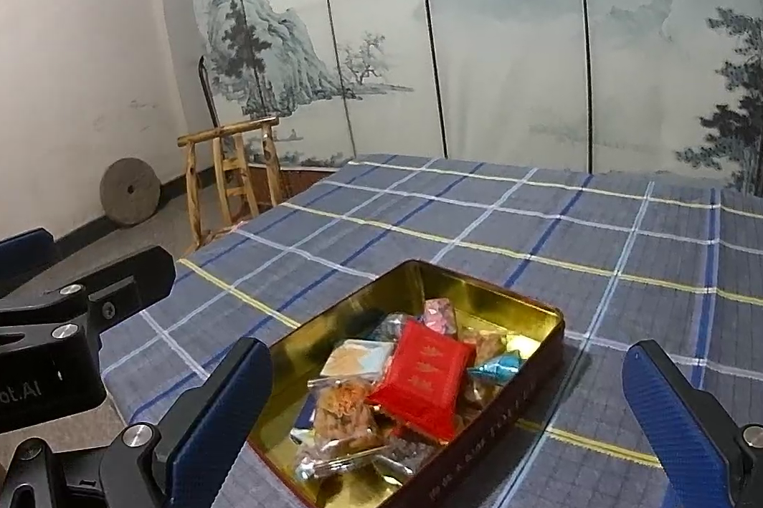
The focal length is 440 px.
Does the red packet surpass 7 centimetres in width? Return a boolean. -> false
